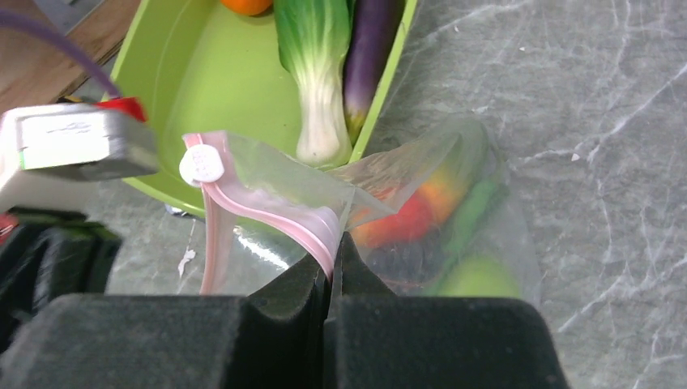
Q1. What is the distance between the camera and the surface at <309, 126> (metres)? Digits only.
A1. 0.352

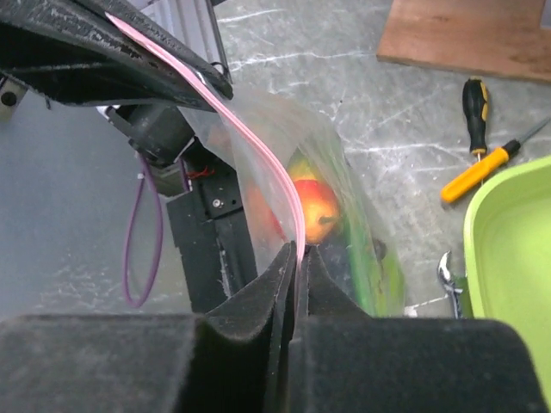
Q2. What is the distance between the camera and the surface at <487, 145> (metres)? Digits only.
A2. 0.387

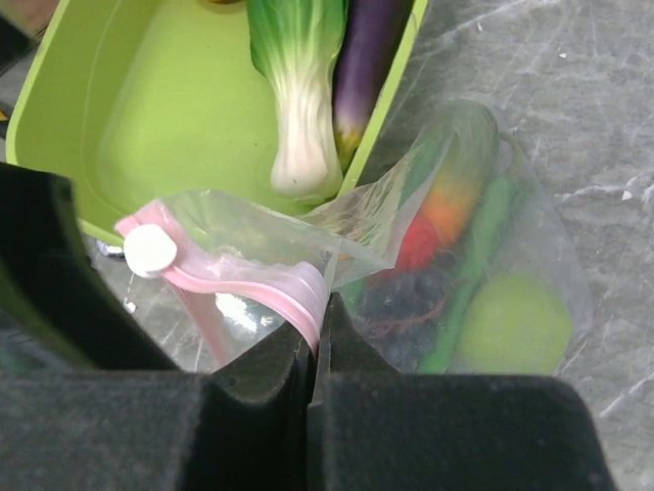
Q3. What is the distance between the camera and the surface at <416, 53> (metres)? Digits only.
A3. 0.400

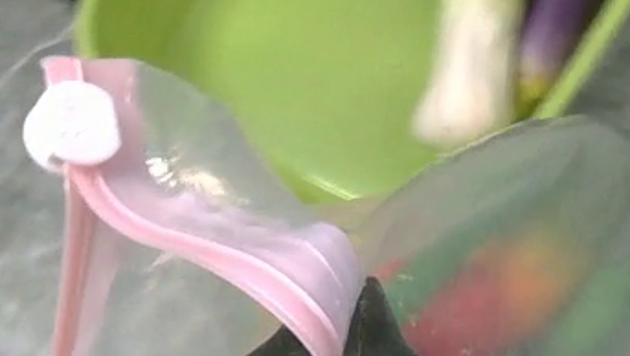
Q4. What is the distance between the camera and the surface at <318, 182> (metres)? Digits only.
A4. 0.501

